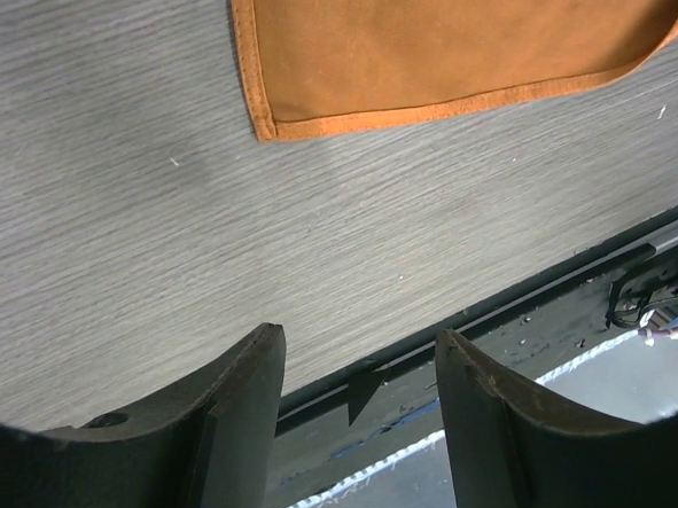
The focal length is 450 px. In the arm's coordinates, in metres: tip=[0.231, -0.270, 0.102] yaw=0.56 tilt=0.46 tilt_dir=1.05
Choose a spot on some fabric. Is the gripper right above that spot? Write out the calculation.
Fabric: pixel (329, 65)
Going straight down, the gripper lands at: (283, 209)
Offset right in the picture ≈ 0.025 m
Offset up in the picture ≈ 0.062 m
Picture right, in the arm's axes = (cos(yaw), sin(yaw)) = (cos(0.56), sin(0.56)) = (0.847, 0.531)
Picture up, in the arm's axes = (-sin(yaw), cos(yaw)) = (-0.531, 0.847)
Move = offset right · picture right + offset up · picture up = 0.025 · (0.847, 0.531) + 0.062 · (-0.531, 0.847) = (-0.012, 0.066) m
Target = tip + move = (0.231, -0.270) + (-0.012, 0.066) = (0.219, -0.204) m
Length of the move = √((-0.012)² + 0.066²) = 0.067 m
Lined up (within 0.02 m)? 0.067 ≥ 0.02, so no
